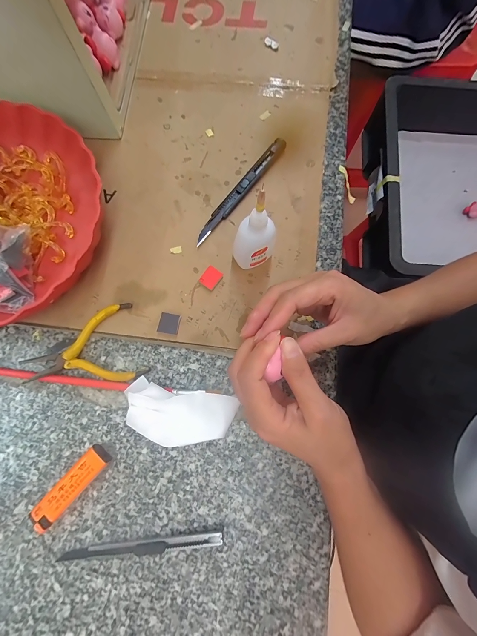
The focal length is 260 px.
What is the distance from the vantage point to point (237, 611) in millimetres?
230

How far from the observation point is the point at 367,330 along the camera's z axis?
20.4 centimetres

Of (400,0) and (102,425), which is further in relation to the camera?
(400,0)

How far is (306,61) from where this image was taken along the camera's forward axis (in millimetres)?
340

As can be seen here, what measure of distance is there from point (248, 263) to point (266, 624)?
12.95 inches

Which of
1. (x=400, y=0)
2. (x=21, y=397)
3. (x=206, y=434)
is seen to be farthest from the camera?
(x=400, y=0)

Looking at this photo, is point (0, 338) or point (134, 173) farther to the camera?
point (134, 173)

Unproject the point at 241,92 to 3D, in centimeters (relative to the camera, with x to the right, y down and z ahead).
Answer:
(0.4, -28.8, 33.3)

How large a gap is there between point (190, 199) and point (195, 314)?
140 millimetres

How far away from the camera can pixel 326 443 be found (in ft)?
0.564

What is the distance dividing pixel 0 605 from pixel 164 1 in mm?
725

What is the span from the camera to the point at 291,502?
9.73 inches

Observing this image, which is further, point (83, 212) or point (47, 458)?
point (83, 212)

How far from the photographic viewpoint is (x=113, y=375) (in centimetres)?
26.8

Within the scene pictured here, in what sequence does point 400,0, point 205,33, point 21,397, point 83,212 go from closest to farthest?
point 21,397, point 83,212, point 205,33, point 400,0

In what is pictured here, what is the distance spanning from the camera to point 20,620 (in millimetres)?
232

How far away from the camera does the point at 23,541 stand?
24.4cm

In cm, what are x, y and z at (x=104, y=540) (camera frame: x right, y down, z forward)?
(-12.5, 20.7, 24.2)

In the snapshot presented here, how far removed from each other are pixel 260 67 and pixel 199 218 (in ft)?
0.743

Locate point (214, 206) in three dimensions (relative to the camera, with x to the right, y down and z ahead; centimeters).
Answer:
(-2.8, -13.0, 30.4)

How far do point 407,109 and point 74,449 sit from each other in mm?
819

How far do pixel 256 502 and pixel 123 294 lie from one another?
0.248 meters

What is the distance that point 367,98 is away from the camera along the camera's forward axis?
0.690m
